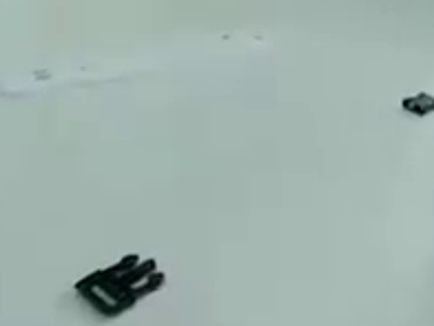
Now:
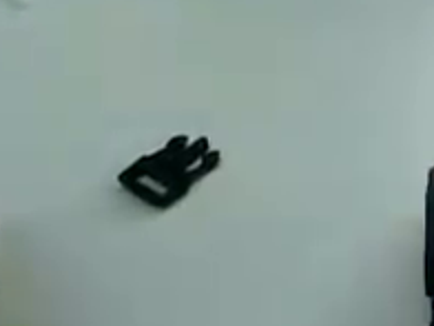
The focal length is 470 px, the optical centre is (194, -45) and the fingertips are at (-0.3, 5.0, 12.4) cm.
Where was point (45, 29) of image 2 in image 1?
[23, 122]
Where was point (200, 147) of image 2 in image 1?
[147, 267]
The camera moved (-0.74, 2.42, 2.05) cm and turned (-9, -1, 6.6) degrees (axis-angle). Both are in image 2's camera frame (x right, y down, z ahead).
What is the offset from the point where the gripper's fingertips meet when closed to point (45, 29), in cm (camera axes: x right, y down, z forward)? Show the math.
Same point in image 1: (23, 122)
Lens distortion: too large to triangulate
Depth ~ 24.1 cm
Right of the camera ~ -8.0 cm
Down from the camera ~ 4.0 cm
From the fingertips = (right, down, depth) - fingertips = (-8.0, 4.0, 24.1) - (-0.3, 5.0, 12.4) = (-7.7, -1.0, 11.7) cm
Between the fingers? no
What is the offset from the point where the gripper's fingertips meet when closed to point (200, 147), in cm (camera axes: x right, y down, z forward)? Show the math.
Same point in image 1: (147, 267)
Lens distortion: too large to triangulate
Depth ~ 13.8 cm
Right of the camera ~ 0.2 cm
Down from the camera ~ 6.0 cm
From the fingertips = (right, down, depth) - fingertips = (0.2, 6.0, 13.8) - (-0.3, 5.0, 12.4) = (0.5, 1.0, 1.4) cm
Between the fingers? maybe
